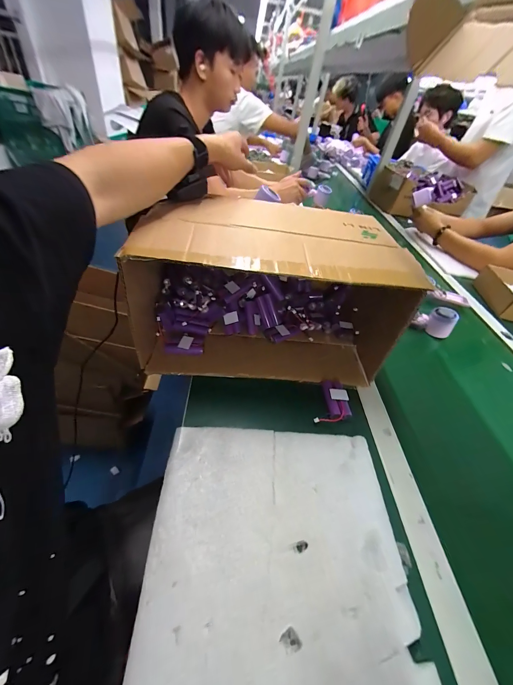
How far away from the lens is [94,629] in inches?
12.45

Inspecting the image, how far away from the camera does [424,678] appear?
0.819 ft

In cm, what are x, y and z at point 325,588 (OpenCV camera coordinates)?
(7.3, 26.0, 28.9)

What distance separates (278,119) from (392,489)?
176.6cm

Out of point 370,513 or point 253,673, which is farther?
point 370,513

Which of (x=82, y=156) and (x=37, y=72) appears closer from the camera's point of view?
(x=82, y=156)

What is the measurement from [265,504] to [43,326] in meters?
0.31

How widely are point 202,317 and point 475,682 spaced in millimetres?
549

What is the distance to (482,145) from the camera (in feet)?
4.29

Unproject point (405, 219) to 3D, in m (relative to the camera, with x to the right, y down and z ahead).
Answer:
(0.729, -0.602, 1.339)

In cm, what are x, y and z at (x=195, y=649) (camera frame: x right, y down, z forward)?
(-5.4, 27.3, 24.4)

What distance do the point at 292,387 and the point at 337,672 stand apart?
0.32 metres

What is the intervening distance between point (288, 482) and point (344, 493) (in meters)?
0.07

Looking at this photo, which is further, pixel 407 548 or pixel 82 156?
pixel 407 548

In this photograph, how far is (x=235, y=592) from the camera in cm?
27.6

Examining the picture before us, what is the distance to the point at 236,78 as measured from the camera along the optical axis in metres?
0.89

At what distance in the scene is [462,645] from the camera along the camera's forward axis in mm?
268

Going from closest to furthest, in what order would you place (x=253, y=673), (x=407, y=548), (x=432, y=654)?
(x=253, y=673) → (x=432, y=654) → (x=407, y=548)

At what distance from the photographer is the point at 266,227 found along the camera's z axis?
0.40m

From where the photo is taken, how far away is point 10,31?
5.323 feet

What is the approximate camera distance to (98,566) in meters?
0.34

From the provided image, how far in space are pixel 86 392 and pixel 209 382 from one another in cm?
54.3

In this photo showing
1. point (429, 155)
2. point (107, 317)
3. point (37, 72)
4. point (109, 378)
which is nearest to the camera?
point (107, 317)
